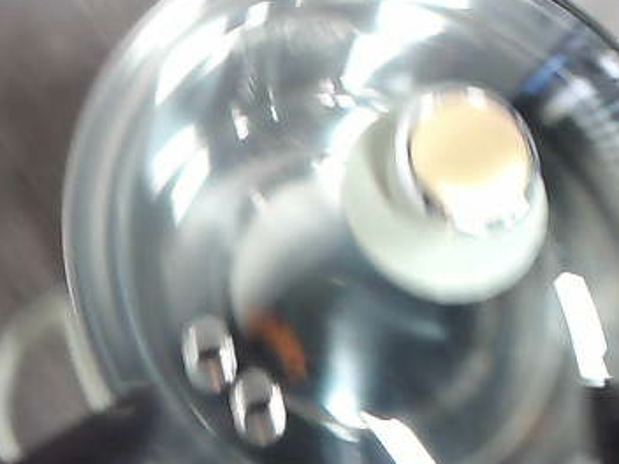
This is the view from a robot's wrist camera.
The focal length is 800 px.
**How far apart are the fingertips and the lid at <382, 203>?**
125 millimeters in a straight line.

